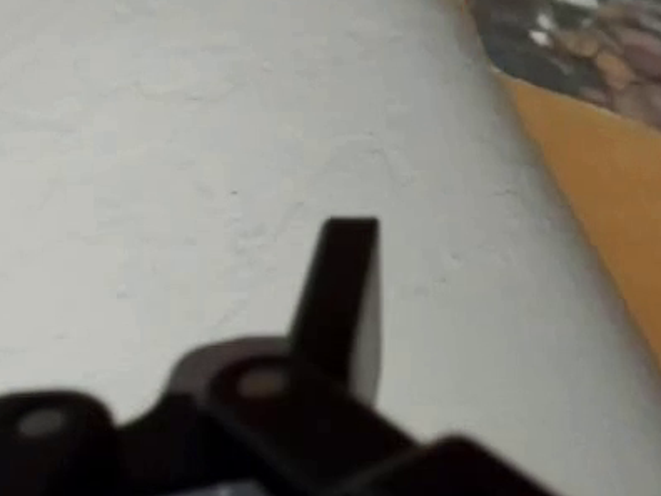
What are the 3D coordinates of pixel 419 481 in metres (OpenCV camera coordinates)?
(0.007, 0.018, 0.095)

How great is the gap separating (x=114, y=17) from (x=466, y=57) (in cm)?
12.5

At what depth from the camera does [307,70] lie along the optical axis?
40.3cm

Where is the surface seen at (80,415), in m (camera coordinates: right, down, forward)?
(-0.022, 0.014, 0.113)

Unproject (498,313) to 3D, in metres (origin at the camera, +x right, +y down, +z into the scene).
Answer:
(0.062, 0.024, 0.447)

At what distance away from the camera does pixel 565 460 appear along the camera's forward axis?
1.536 feet

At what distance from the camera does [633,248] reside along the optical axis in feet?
1.39

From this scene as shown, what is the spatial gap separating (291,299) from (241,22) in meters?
0.09

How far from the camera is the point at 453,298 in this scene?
43.8 cm

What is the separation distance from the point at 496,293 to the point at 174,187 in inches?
5.03

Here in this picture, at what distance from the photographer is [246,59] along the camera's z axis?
393mm

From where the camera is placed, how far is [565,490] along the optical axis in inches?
18.48

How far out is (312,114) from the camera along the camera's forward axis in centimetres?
40.6

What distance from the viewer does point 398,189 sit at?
1.385ft

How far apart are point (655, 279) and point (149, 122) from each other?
0.18 m

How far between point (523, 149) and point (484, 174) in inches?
0.72

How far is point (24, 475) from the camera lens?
0.345 feet
